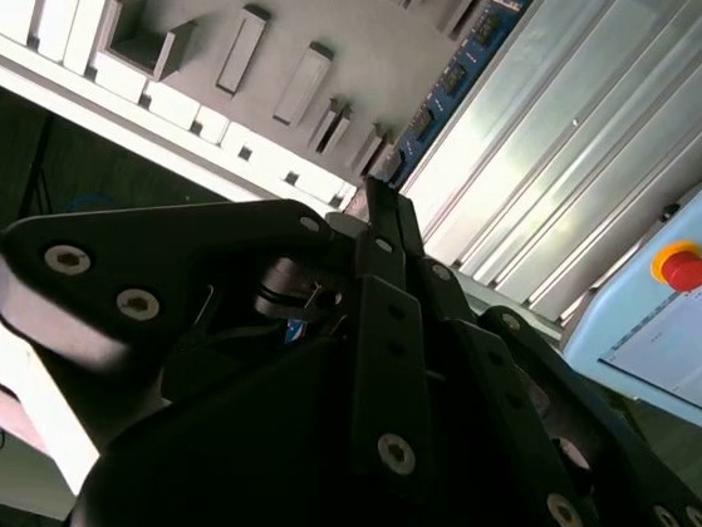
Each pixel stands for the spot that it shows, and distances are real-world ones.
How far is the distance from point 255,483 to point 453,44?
0.32 meters

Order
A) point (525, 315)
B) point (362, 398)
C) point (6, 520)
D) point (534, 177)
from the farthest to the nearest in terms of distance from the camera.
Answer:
1. point (6, 520)
2. point (525, 315)
3. point (534, 177)
4. point (362, 398)

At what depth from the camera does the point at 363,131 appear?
357mm

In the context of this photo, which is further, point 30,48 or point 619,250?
point 619,250

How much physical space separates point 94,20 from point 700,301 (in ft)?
1.63

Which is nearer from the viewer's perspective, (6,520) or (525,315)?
(525,315)

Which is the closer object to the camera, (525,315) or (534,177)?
(534,177)

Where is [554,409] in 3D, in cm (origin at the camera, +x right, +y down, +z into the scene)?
(4.5, 3.2, 11.1)

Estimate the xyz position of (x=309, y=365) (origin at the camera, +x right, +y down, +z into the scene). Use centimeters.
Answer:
(-0.7, 1.7, 8.3)

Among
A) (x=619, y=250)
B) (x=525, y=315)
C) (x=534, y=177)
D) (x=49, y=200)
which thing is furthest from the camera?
(x=49, y=200)

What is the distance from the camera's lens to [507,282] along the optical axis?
0.44 meters

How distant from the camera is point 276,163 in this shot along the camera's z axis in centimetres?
37.8

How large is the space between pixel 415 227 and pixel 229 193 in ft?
0.89

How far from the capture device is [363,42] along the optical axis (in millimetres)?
323

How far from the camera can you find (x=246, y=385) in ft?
0.24

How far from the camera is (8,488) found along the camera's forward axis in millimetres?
1838

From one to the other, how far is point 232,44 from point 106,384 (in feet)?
0.95

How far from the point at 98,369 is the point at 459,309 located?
0.08m

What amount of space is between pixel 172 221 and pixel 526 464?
73 mm

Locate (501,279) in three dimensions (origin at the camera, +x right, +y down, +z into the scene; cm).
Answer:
(13.2, 1.4, 43.6)

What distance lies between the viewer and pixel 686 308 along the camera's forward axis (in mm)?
402

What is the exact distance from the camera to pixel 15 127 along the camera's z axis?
1.21 metres

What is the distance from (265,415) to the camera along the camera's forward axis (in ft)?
0.23
